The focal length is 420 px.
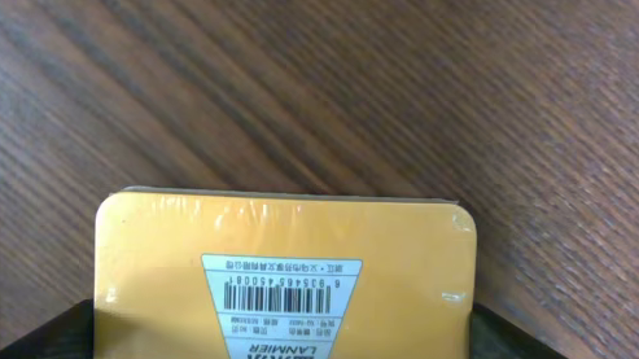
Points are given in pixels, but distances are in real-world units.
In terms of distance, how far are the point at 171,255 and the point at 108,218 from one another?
0.59 inches

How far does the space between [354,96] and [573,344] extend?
0.08 metres

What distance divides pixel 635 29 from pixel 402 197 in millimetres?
69

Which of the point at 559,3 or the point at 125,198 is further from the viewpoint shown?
the point at 559,3

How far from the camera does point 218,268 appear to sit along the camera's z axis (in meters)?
0.08

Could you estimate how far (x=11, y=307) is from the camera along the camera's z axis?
0.09 metres

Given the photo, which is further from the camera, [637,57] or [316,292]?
[637,57]

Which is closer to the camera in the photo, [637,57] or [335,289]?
[335,289]

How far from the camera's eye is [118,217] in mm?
81

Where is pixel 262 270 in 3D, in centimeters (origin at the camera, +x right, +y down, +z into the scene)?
(-1.1, 1.8, 8.3)

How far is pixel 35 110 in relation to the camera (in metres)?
0.09

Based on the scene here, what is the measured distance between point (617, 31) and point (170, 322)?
121 mm

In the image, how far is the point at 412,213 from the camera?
0.287ft

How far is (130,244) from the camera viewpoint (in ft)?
0.27

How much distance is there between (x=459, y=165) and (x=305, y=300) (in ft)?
0.16

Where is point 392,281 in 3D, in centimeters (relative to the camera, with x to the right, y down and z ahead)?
(1.4, 2.0, 8.6)

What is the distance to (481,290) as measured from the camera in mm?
105

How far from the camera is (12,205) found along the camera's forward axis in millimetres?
92

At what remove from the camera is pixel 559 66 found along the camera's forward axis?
104 millimetres

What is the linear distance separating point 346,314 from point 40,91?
0.09 m

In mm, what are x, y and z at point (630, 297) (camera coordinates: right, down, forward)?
(75, 28, 108)
